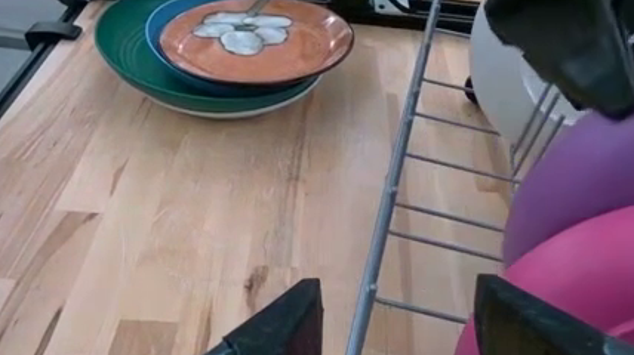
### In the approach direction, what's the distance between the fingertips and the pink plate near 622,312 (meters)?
Roughly 0.068 meters.

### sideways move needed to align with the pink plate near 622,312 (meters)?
Right by 0.094 meters.

